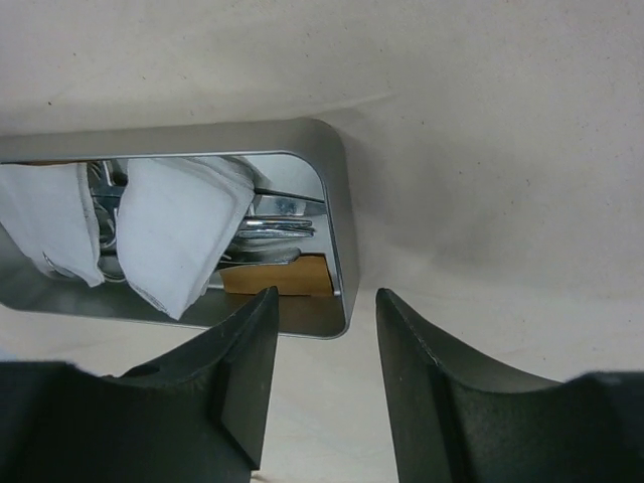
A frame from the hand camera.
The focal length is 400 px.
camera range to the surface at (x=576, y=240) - 15 centimeters
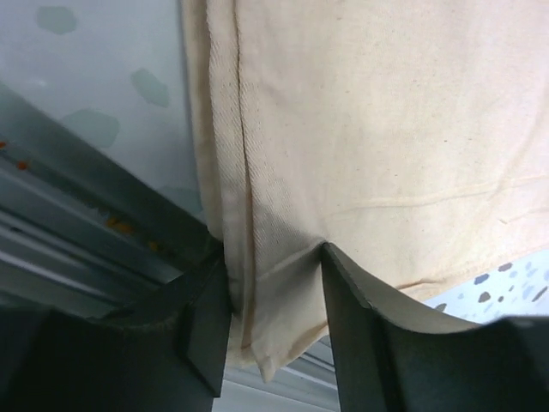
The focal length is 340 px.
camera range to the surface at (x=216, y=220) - 12 centimeters
